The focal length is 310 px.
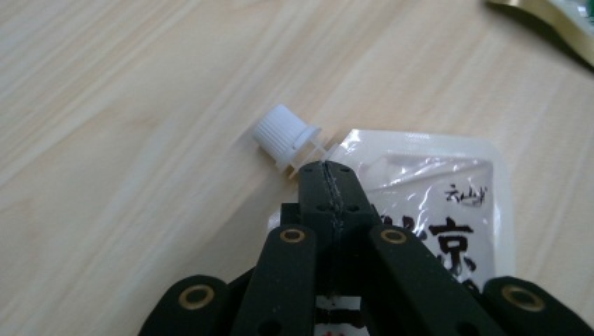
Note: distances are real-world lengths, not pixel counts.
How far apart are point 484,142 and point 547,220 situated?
40 millimetres

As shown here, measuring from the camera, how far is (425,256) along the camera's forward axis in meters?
0.064

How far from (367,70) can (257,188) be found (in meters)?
0.072

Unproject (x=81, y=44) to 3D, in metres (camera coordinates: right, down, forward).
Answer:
(-0.093, -0.054, 0.131)

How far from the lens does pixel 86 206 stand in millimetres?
115

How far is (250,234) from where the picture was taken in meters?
0.116

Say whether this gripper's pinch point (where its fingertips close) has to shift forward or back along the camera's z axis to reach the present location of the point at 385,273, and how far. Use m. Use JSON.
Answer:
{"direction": "back", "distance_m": 0.052}

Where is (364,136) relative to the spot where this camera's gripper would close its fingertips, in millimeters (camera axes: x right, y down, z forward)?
(16, -19, 2)

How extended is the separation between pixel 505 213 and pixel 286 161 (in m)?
0.092

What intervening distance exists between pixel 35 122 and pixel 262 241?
10.3 cm

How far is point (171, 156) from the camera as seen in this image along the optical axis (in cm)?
12.1

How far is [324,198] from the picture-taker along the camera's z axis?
8.1 cm

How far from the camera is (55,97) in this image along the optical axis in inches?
4.89

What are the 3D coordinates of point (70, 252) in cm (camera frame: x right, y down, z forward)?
(-8.3, 3.1, 11.0)

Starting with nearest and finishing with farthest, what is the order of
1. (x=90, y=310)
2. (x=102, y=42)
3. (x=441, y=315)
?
(x=441, y=315) → (x=90, y=310) → (x=102, y=42)

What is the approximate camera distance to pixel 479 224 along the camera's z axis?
0.101 meters

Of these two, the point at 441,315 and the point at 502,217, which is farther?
the point at 502,217

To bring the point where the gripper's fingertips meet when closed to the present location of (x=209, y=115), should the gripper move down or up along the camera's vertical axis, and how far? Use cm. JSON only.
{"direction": "up", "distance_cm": 2.9}

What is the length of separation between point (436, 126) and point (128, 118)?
130mm

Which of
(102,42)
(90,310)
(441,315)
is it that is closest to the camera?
(441,315)

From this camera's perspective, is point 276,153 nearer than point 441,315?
No

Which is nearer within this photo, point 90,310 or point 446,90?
point 90,310

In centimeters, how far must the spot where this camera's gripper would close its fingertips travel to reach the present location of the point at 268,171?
2.4

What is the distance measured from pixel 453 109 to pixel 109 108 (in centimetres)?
14.6

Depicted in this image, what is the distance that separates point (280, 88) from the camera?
0.131 meters

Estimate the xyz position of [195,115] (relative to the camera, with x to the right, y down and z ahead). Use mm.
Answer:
(-42, -22, 126)

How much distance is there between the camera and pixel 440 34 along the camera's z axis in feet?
0.470
